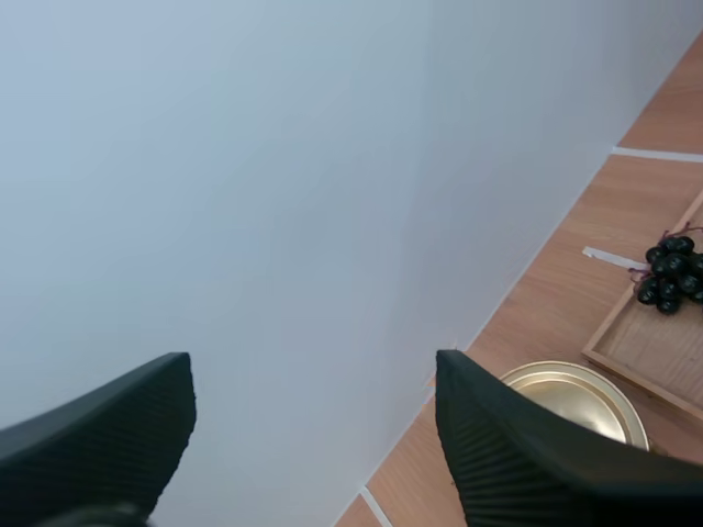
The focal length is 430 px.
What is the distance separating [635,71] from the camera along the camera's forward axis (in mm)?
596

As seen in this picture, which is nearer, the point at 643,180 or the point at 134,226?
the point at 134,226

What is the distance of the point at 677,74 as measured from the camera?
24.41 inches

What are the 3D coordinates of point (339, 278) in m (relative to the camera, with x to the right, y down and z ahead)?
(-0.021, 0.019, 0.474)

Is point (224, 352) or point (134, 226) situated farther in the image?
point (224, 352)

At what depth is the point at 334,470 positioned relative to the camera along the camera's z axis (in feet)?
1.865

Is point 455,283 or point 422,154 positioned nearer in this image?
point 422,154

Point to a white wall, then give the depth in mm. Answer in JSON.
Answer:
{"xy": [276, 165], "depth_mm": 398}

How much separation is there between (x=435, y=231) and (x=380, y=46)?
21.4 cm

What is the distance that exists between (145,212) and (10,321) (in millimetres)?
134

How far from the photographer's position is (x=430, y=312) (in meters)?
0.556

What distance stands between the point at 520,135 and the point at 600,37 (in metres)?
0.170

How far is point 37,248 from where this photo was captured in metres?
0.330

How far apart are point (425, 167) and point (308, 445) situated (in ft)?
1.205

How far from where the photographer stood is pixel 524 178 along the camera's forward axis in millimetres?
560

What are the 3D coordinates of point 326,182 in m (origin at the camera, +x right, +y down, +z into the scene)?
(-0.032, -0.078, 0.429)

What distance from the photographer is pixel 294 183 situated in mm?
413

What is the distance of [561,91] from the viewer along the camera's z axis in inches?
21.35
